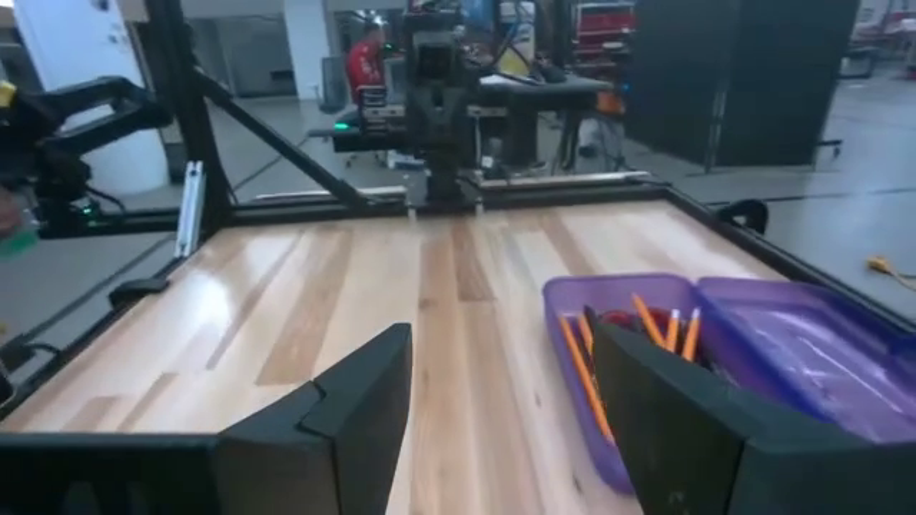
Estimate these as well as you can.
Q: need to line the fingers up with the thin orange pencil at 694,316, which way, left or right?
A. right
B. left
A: A
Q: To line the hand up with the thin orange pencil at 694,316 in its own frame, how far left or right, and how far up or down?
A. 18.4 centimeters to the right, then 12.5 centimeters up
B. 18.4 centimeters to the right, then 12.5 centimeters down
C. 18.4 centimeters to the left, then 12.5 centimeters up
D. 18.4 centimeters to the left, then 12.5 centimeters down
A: B
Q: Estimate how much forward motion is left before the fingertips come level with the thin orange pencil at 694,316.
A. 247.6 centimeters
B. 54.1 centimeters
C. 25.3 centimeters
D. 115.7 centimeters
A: C
